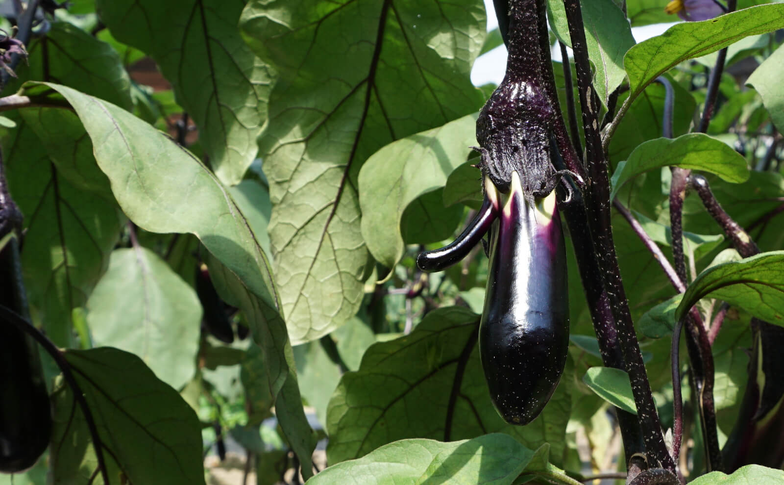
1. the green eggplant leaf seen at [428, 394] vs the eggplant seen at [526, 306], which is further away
the green eggplant leaf
